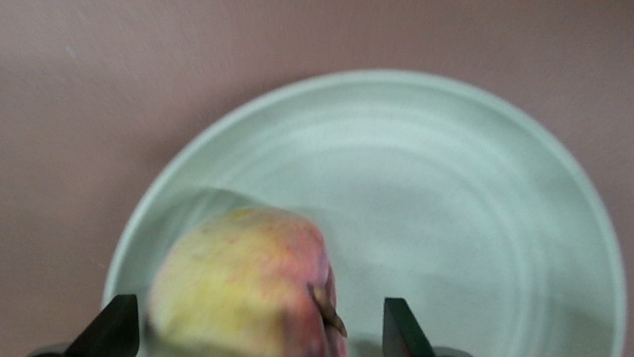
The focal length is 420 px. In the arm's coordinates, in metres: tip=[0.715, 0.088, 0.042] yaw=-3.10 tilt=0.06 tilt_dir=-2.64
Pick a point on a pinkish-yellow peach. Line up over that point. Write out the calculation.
Pinkish-yellow peach: pixel (245, 310)
Going straight down, the gripper lands at: (264, 306)
Error right in the picture ≈ -0.006 m
Error up in the picture ≈ 0.010 m
Picture right, in the arm's axes = (cos(yaw), sin(yaw)) = (cos(-3.10), sin(-3.10)) = (-0.999, -0.042)
Picture up, in the arm's axes = (-sin(yaw), cos(yaw)) = (0.042, -0.999)
Move = error right · picture right + error up · picture up = -0.006 · (-0.999, -0.042) + 0.010 · (0.042, -0.999) = (0.006, -0.010) m
Target = tip + move = (0.715, 0.088) + (0.006, -0.010) = (0.721, 0.078) m
Length of the move = √(0.006² + (-0.010)²) = 0.012 m
Lined up before the move (within 0.02 m)? 0.012 < 0.02, so yes
